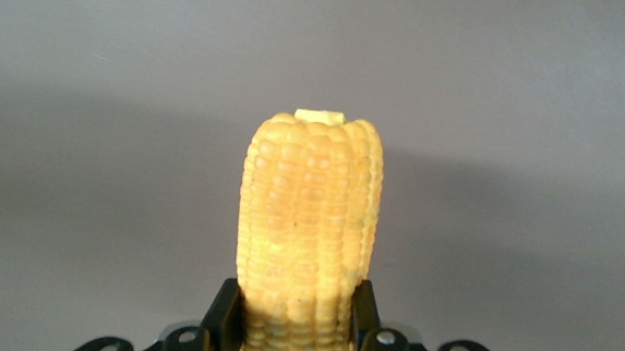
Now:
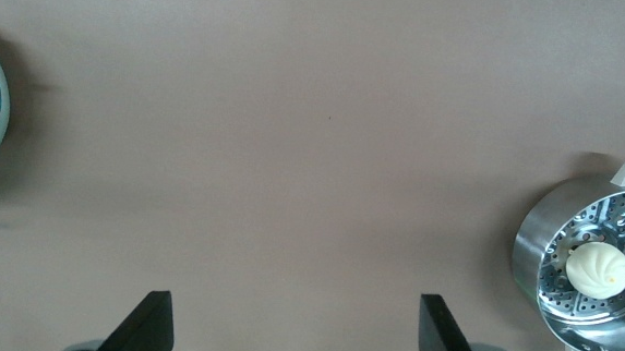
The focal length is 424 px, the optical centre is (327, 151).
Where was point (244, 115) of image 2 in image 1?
hidden
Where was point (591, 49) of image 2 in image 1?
out of view
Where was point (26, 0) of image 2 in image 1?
out of view
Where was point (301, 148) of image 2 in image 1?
hidden
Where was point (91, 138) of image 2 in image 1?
[3, 275]
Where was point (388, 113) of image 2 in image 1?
[493, 266]
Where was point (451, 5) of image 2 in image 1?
[613, 98]
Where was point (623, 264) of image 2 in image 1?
out of view
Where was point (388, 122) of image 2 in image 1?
[491, 279]
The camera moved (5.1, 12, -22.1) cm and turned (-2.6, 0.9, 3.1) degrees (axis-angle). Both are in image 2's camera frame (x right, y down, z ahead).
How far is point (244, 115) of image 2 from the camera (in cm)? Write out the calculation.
In image 1: hidden, so can't triangulate
Estimated depth: about 56.7 cm
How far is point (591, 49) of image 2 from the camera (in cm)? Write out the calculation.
In image 1: out of view, so can't triangulate
Estimated depth: about 55.1 cm
